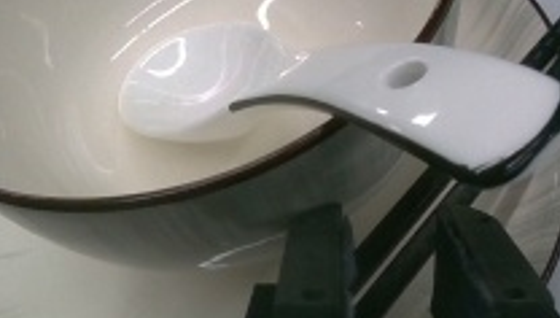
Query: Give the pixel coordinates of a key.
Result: I don't see the key anywhere in the frame.
